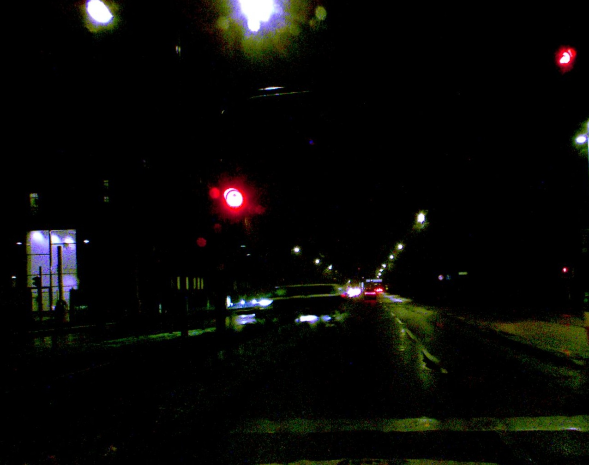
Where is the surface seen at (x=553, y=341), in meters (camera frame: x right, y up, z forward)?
(7.35, -2.96, 11.39)

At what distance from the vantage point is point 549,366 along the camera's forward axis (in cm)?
775

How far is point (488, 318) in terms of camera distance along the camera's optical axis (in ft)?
64.1

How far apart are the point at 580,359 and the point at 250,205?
7.42m

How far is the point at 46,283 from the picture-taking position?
31.0 metres

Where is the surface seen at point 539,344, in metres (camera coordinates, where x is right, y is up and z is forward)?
(6.55, -2.90, 10.80)

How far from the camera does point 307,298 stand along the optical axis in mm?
23412

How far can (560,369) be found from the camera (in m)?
7.41

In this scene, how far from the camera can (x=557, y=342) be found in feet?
35.9

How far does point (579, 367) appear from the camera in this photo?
299 inches

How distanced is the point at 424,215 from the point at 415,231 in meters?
4.86

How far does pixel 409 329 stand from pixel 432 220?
138 feet

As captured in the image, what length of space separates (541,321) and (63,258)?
28.7 m

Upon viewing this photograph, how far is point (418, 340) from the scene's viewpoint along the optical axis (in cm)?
1276

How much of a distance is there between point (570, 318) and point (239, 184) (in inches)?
618

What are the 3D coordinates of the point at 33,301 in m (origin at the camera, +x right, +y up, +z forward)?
(-18.49, -5.15, 35.75)

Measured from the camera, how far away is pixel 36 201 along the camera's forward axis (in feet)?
157
